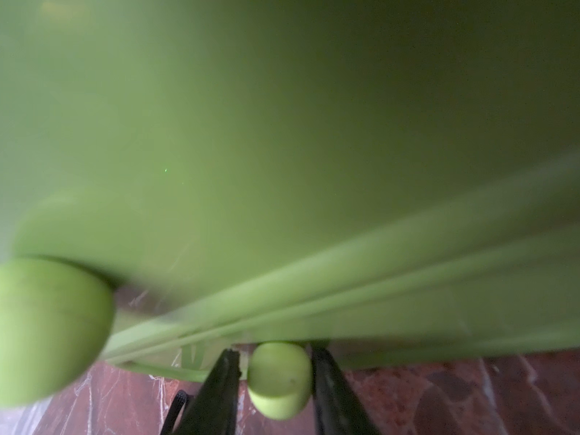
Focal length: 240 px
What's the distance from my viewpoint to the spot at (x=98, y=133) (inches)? approximately 1.4 inches
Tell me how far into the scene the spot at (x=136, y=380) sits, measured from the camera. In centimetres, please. approximately 22.1 centimetres
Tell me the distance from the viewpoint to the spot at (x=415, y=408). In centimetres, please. approximately 9.5 centimetres
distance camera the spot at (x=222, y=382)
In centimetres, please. approximately 7.2 centimetres
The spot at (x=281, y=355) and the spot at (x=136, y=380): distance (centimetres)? approximately 21.9 centimetres
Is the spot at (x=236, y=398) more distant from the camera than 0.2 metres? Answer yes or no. no
